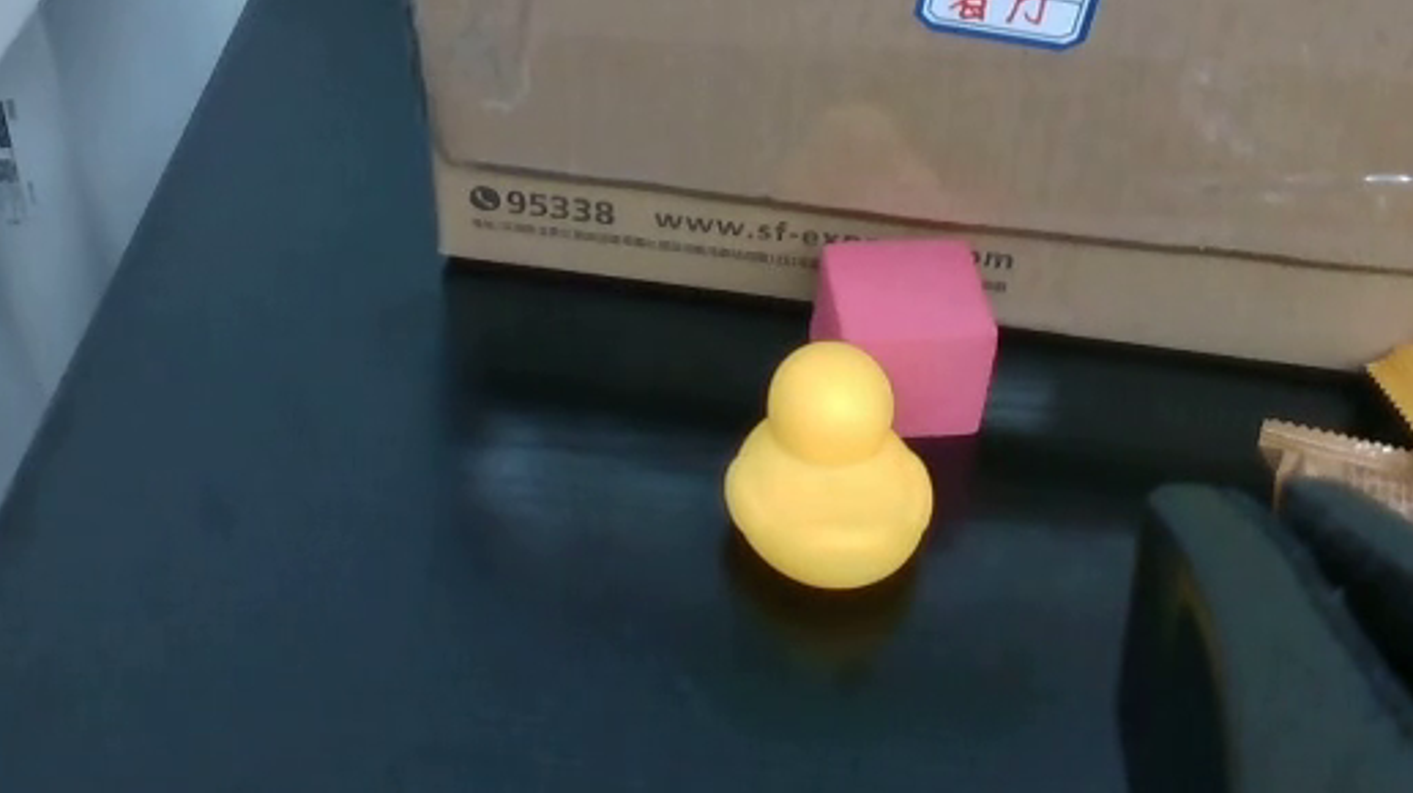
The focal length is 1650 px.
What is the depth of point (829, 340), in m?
0.401
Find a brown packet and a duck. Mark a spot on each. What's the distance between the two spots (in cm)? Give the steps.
Brown packet: at (1395, 477), depth: about 38.0 cm
Duck: at (829, 499), depth: about 36.5 cm
Gap across the image: about 13.1 cm
Depth gap = 38.0 - 36.5 = 1.5 cm
Distance = sqrt(gap across the image^2 + depth gap^2) = sqrt(13.1^2 + 1.5^2) = 13.2 cm
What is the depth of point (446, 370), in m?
0.421
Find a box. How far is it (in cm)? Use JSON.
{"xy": [1176, 69], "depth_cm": 36.2}
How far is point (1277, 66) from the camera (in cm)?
35.7
